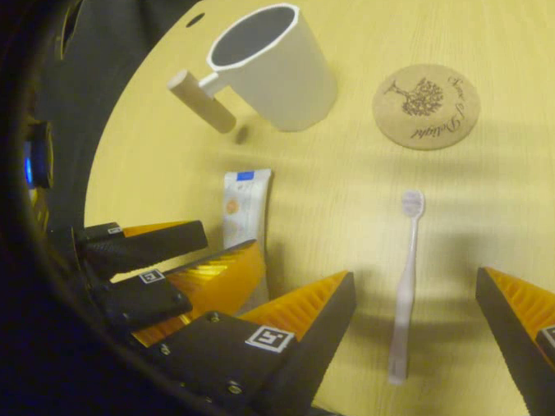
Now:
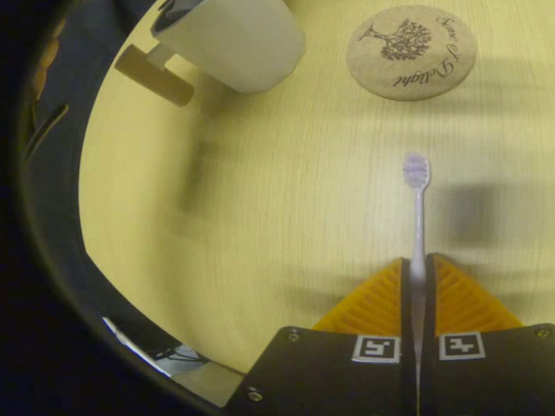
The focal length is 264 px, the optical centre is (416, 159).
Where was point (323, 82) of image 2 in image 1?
[351, 129]
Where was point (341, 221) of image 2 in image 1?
[363, 245]
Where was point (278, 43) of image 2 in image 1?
[316, 93]
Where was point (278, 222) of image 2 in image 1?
[307, 243]
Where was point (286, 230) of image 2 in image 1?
[313, 250]
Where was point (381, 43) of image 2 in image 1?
[402, 98]
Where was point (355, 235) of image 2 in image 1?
[373, 257]
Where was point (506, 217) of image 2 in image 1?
[495, 247]
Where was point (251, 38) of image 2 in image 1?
[295, 89]
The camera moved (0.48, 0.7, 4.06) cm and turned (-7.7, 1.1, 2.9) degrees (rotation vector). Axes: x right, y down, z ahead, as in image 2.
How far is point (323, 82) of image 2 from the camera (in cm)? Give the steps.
Same point in image 1: (351, 129)
Lens distortion: too large to triangulate
Depth ≈ 17.2 cm
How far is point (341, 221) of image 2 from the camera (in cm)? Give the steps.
Same point in image 1: (363, 245)
Lens distortion: too large to triangulate
Depth ≈ 15.2 cm
